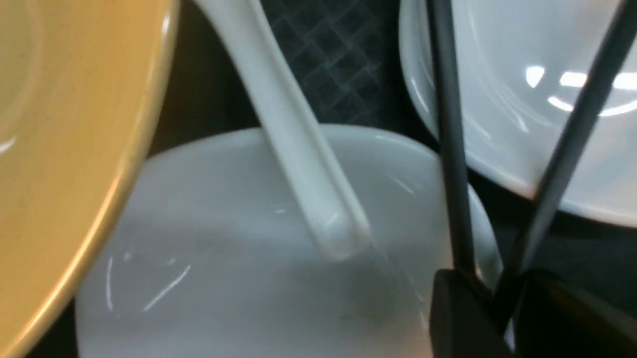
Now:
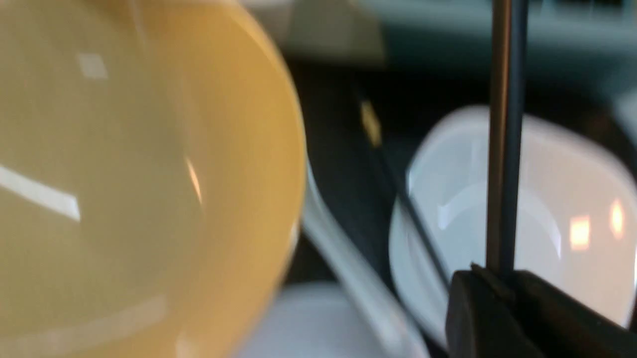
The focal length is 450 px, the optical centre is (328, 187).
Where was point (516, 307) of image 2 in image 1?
on the gripper
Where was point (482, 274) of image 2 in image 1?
on the gripper
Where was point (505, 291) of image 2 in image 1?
on the gripper
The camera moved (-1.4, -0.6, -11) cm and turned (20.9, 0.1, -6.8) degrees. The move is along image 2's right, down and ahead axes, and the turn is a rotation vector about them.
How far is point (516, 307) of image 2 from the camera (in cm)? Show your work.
In image 1: it moves with the camera, so can't triangulate
Depth by eye ≈ 9.9 cm
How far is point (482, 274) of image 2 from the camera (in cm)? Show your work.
In image 1: it moves with the camera, so can't triangulate
Depth by eye ≈ 10.6 cm
